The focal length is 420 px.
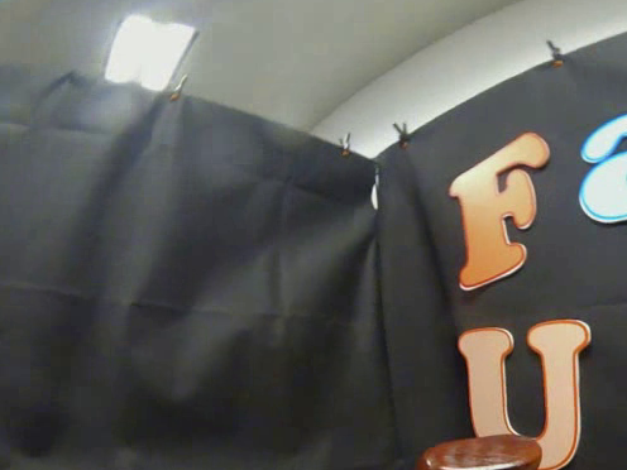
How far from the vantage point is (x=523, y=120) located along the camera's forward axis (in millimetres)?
694

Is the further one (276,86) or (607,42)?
(276,86)

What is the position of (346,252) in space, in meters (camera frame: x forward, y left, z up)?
(0.995, -0.082, -0.047)

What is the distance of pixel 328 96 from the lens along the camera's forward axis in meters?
2.099

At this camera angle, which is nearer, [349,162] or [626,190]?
[626,190]

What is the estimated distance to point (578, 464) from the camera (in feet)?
1.271

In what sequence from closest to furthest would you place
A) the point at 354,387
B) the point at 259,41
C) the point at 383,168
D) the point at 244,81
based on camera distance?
the point at 354,387
the point at 383,168
the point at 259,41
the point at 244,81

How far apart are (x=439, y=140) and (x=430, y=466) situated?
0.946 meters

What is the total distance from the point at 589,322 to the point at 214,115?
98.4 cm

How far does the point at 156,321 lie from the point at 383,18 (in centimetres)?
165.3

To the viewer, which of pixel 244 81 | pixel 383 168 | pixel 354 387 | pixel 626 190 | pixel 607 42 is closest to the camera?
pixel 626 190

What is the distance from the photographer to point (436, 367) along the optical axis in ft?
2.287

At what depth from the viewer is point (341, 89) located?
202.9cm

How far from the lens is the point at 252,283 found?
2.864 ft

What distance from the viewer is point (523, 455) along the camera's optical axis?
0.225 feet

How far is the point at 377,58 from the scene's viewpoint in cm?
179.8

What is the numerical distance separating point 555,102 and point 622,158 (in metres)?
0.217

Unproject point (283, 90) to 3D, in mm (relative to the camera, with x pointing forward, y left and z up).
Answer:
(2091, 212, 892)

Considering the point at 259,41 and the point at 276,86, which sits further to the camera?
the point at 276,86

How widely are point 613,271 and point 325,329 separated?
2.032ft

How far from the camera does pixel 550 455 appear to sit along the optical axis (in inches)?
17.06

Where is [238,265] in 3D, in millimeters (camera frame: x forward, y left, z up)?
(876, 165, -69)

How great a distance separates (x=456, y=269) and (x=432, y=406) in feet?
1.011
